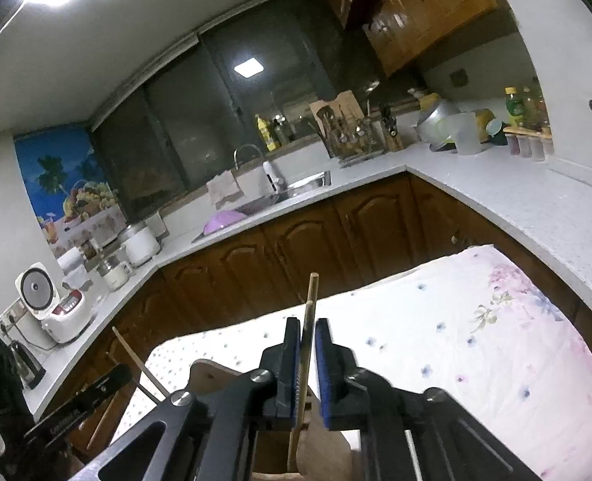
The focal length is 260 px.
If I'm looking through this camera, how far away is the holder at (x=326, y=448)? The depth is 150 millimetres.
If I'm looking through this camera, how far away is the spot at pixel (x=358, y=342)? The depth is 353 millimetres.
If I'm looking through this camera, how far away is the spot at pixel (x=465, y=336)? The depth is 268 millimetres.
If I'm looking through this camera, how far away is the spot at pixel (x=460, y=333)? The depth is 276 millimetres.
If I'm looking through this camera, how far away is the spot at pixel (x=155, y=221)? The depth is 1816 millimetres.
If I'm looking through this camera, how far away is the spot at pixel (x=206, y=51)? The depth is 1477 millimetres.
